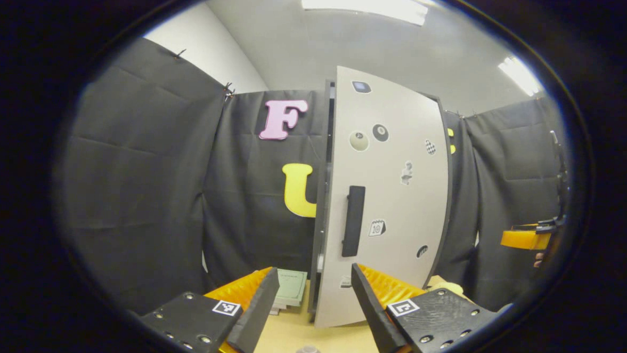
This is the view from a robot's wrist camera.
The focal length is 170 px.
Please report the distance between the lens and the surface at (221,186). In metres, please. 0.973
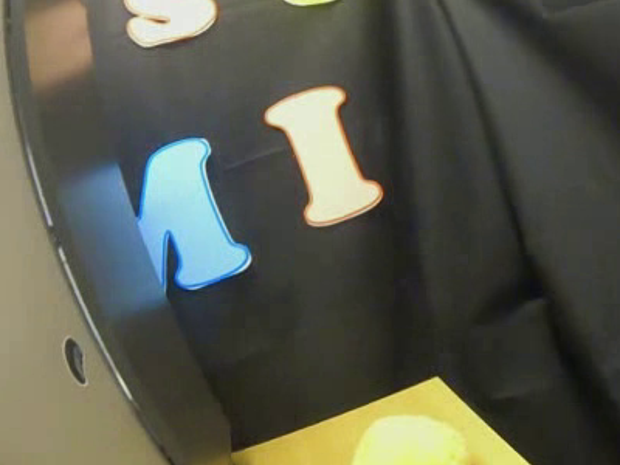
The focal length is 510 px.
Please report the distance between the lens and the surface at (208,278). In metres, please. 0.894
